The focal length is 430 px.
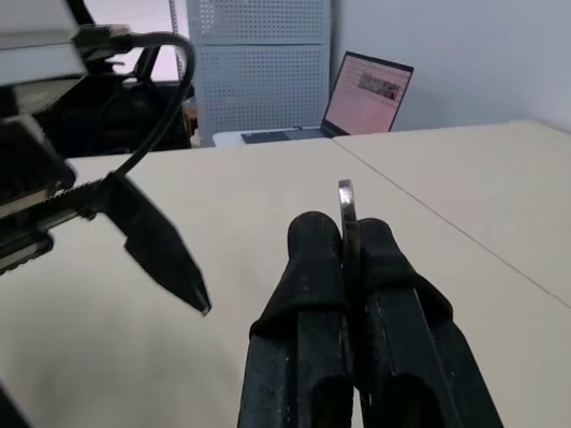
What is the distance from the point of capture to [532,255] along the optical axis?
341 millimetres

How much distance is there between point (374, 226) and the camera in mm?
92

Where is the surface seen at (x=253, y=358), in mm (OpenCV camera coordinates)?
(-5, 22, 63)

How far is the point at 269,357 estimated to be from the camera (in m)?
0.063

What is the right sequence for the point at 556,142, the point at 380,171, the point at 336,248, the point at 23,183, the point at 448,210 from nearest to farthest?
the point at 336,248
the point at 23,183
the point at 448,210
the point at 380,171
the point at 556,142

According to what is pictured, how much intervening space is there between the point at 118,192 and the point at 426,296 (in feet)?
0.493

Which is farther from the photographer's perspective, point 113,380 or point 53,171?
point 113,380

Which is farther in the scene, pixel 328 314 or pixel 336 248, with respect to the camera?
pixel 336 248

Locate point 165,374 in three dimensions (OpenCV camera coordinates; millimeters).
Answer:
(-63, 86, 225)

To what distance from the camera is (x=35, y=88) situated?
4.91 inches

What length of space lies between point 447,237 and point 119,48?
30.9 centimetres

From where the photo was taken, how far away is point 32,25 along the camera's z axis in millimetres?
119

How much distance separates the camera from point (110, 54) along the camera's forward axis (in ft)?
0.484

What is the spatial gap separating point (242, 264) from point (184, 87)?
15.5 centimetres

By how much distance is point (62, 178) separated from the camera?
0.521 feet

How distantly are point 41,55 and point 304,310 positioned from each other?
0.111 meters

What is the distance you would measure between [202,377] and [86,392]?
0.189ft

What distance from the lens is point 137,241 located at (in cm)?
18.1

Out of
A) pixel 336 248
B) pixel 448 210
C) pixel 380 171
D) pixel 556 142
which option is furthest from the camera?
pixel 556 142

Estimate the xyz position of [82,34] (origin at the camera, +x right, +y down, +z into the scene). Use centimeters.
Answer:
(-6.5, -5.7, 13.4)

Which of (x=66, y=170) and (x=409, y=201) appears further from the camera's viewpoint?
(x=409, y=201)

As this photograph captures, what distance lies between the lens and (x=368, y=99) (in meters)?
1.002

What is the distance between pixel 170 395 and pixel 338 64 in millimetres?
1366
